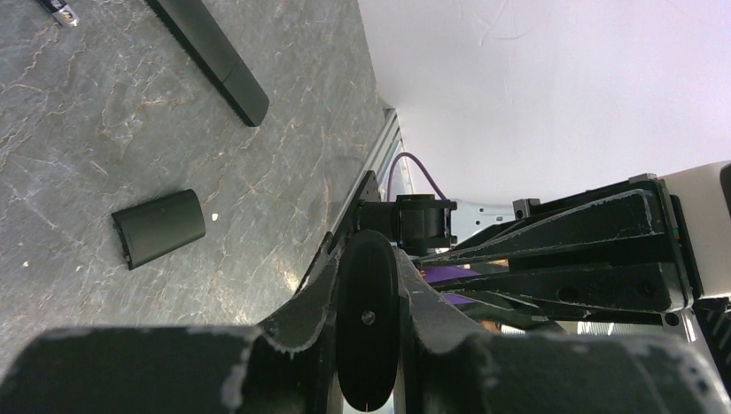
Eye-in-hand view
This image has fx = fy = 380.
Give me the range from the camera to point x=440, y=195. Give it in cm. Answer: That's 90cm.
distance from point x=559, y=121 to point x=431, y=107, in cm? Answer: Looks like 25cm.
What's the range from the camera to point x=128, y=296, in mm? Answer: It's 254mm away.
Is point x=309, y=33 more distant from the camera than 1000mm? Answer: No
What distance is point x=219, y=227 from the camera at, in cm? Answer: Maybe 33cm.
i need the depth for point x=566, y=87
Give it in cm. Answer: 68cm from the camera.
